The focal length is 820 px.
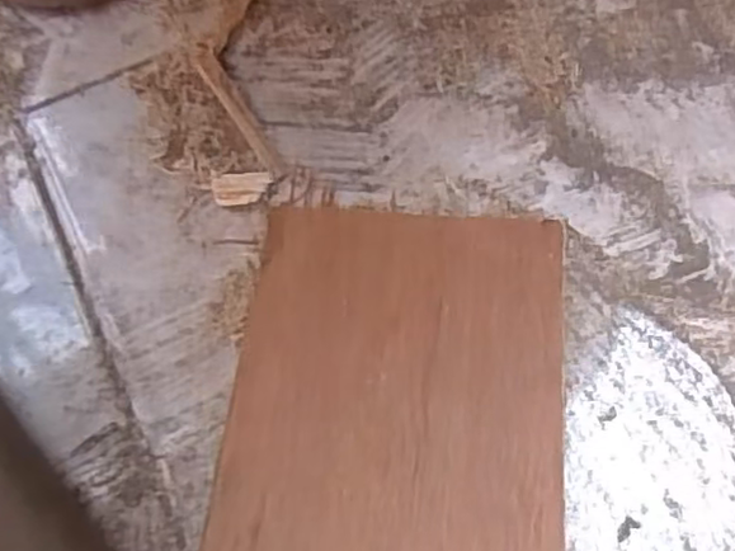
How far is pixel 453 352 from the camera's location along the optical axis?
306 mm

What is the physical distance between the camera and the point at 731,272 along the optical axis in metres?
0.315

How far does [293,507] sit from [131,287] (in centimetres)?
11.8

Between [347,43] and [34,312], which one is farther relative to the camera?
[347,43]

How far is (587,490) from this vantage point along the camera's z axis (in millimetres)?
286

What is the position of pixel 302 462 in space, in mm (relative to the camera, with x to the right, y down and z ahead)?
(-21, 65, 294)

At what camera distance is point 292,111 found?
381 mm

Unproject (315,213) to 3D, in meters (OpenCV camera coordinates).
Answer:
(-0.020, -0.025, 0.338)

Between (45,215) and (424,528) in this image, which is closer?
(424,528)

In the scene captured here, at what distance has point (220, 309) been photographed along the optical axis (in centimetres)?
33.7

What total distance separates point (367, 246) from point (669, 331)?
124mm

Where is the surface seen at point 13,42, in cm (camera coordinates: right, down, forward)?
(-16.6, -11.2, 41.8)

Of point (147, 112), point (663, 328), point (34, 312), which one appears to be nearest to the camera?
point (663, 328)

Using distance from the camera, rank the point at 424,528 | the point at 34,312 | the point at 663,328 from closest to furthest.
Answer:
the point at 424,528
the point at 663,328
the point at 34,312

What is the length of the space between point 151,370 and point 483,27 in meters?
0.214

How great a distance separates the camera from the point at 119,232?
36.2 centimetres

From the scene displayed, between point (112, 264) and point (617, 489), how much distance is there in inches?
8.62

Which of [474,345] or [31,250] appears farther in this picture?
[31,250]

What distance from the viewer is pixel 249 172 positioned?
0.364 metres

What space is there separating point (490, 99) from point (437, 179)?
1.99 inches

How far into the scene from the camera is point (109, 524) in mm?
307

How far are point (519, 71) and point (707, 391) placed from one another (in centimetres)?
17.1

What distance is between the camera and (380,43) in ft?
1.288
